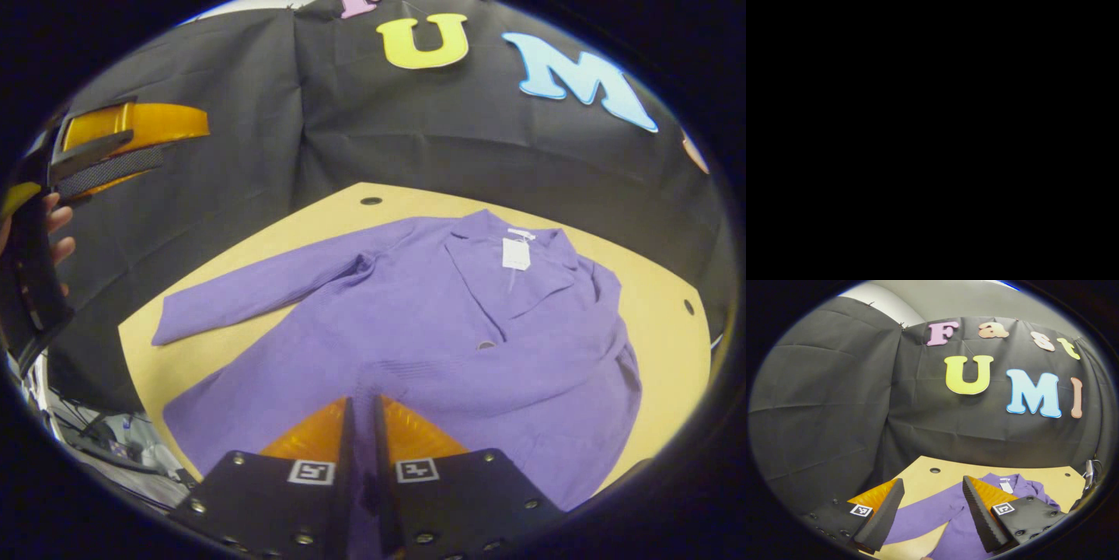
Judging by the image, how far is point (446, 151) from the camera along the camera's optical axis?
1.794 ft

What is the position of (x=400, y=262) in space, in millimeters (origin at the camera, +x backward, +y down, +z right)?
(-331, -27, 37)

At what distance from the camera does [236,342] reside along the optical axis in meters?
0.244

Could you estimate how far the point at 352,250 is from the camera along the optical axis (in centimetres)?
35.2

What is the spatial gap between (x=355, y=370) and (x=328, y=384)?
0.026 metres

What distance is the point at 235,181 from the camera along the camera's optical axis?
0.822 m

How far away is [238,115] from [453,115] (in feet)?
2.476

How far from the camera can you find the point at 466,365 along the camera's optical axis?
19.0 centimetres

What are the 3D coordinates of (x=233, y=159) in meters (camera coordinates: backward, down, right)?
(-0.753, -0.539, -0.538)

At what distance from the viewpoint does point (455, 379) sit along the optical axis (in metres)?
0.179

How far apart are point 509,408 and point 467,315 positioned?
120mm

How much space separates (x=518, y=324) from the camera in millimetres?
231

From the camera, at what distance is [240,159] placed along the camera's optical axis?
30.27 inches

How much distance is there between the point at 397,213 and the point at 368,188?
22.0 cm

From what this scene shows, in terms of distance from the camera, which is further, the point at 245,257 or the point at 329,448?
the point at 245,257

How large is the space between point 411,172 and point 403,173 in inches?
1.02

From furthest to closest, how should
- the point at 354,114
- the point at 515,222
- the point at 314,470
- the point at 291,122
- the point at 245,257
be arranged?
1. the point at 291,122
2. the point at 354,114
3. the point at 515,222
4. the point at 245,257
5. the point at 314,470

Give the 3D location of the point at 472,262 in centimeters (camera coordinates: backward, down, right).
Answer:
(-32.7, -2.9, 13.9)

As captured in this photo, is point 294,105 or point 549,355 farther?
point 294,105

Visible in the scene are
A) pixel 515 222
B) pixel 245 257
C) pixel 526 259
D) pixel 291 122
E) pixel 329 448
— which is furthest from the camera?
pixel 291 122

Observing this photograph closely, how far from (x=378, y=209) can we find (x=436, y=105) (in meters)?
0.373

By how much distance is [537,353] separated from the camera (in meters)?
0.191
